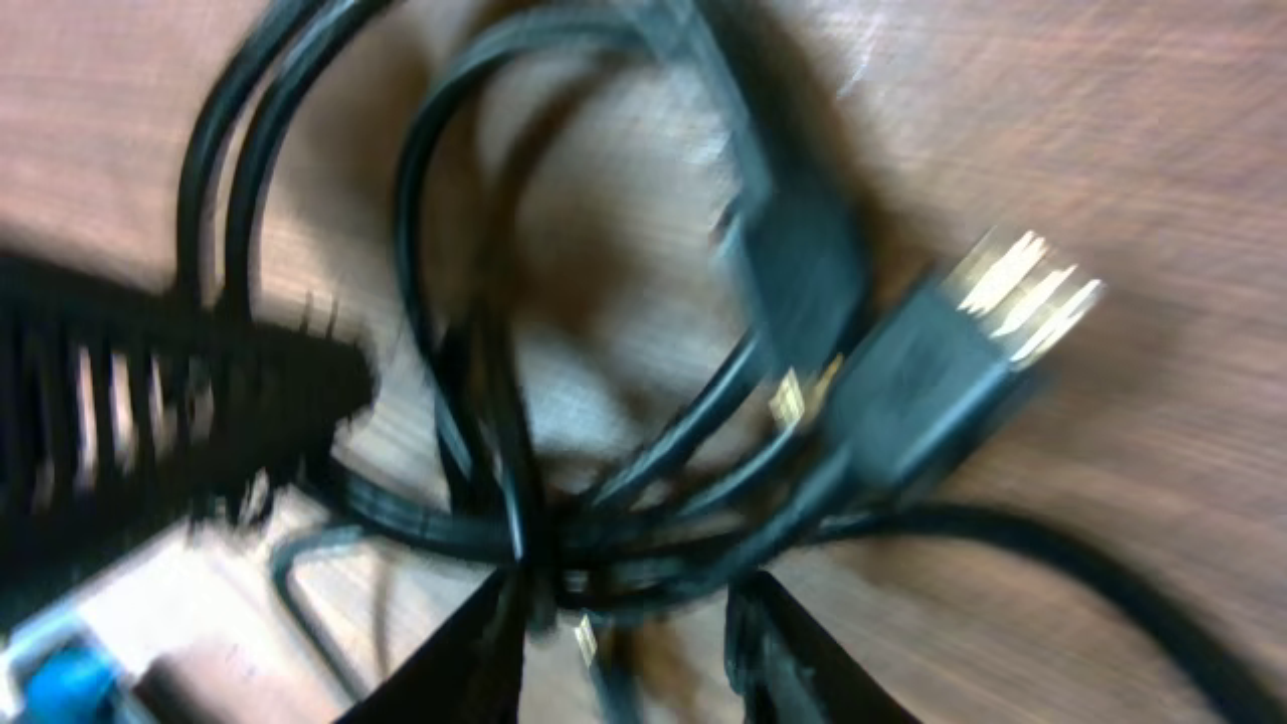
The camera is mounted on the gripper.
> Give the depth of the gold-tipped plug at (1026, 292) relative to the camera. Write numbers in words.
eight centimetres
